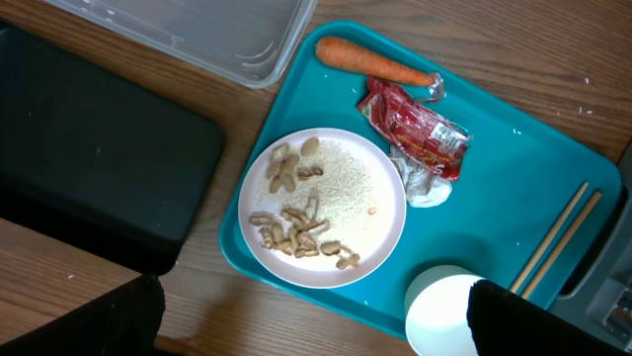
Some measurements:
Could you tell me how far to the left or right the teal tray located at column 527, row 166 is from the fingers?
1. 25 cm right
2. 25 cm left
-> 1.
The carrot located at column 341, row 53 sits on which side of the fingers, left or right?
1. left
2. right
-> 2.
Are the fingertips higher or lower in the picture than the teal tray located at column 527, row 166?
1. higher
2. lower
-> 2.
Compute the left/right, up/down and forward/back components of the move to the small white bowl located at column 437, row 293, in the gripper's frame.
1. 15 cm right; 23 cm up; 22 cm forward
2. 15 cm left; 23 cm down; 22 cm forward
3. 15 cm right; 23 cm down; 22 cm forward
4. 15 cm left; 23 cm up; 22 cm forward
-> 3.
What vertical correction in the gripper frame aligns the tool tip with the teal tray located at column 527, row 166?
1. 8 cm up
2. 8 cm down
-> 2.
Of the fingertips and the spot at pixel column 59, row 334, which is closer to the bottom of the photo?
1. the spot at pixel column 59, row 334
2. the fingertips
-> 1.
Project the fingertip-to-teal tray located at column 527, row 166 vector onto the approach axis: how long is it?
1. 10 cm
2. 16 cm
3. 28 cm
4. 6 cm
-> 3.
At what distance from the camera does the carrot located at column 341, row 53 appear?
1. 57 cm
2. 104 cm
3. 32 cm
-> 3.
